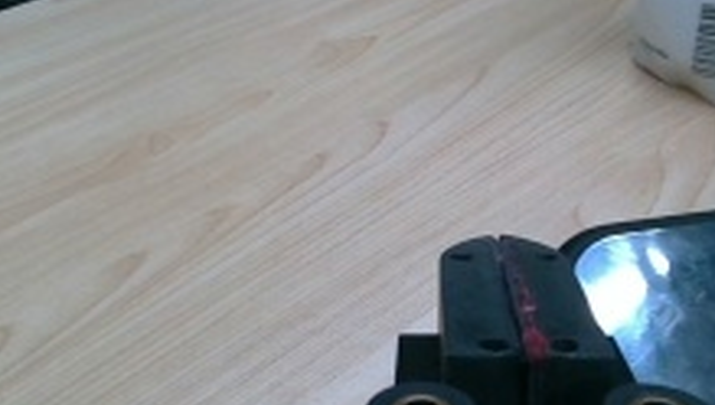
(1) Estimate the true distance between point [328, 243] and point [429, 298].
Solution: 47mm
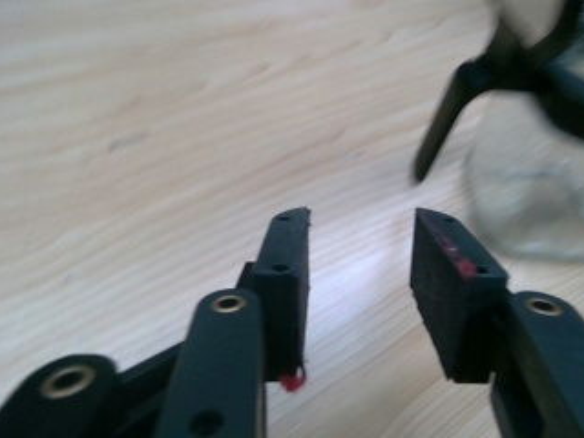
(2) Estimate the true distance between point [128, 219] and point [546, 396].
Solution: 182mm
